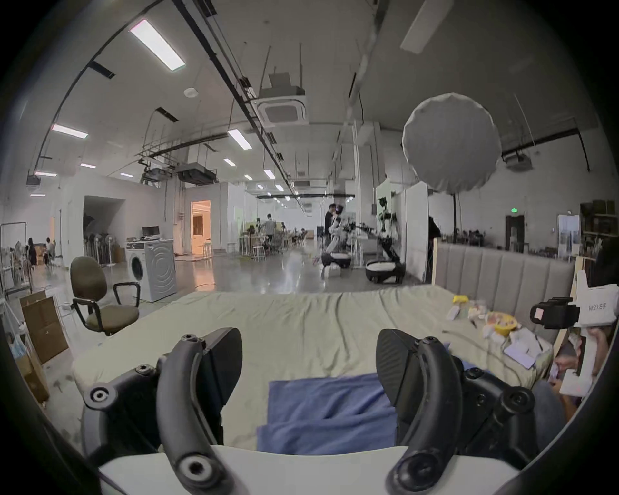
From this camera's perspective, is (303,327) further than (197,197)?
No

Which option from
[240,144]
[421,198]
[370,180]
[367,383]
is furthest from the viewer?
[370,180]

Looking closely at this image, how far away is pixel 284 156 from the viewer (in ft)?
27.179

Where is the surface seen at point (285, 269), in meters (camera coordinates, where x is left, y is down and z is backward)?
(0.608, 0.541, -4.549)

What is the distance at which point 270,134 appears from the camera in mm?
6856

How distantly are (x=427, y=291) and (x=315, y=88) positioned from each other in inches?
234.64

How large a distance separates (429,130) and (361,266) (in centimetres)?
360.6

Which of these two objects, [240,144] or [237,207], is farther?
[237,207]

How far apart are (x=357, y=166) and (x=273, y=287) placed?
5302 mm

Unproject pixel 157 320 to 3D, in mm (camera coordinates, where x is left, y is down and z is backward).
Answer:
(830, 395, -726)

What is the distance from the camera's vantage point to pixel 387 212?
292.0 cm

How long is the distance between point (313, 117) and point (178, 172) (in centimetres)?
548.8

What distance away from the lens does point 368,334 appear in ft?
2.351

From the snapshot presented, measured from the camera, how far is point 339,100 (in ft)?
15.273

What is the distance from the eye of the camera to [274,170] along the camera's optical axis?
25.419 feet

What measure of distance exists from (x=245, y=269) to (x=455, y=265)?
14.506 feet

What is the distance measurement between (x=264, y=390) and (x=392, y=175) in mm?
7956

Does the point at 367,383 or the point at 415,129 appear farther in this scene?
the point at 415,129

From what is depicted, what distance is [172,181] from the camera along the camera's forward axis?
19.679ft

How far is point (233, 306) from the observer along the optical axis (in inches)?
40.47

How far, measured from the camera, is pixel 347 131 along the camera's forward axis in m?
6.263

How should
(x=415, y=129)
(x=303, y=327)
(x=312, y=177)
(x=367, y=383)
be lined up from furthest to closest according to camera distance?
(x=312, y=177) > (x=415, y=129) > (x=303, y=327) > (x=367, y=383)

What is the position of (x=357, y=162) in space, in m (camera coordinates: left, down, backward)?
(-1.739, -3.129, -6.062)
